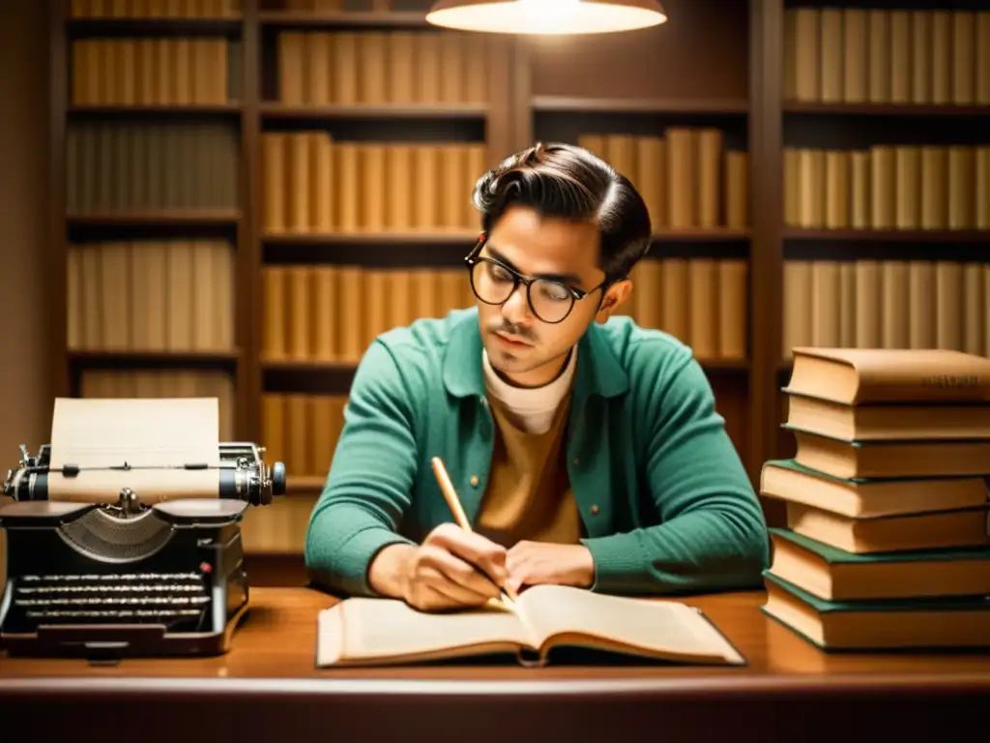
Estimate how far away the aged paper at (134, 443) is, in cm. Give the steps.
Opposite edges: (51, 451), (219, 450)
Actual size ≈ 18.9 cm
Size in pixels = √((219 - 51)² + (451 - 450)²) = 168 px
Focal length ≈ 1230 px
Depth = focal length · actual size / size in pixels = 1230 · 18.9 / 168 = 138.4 cm
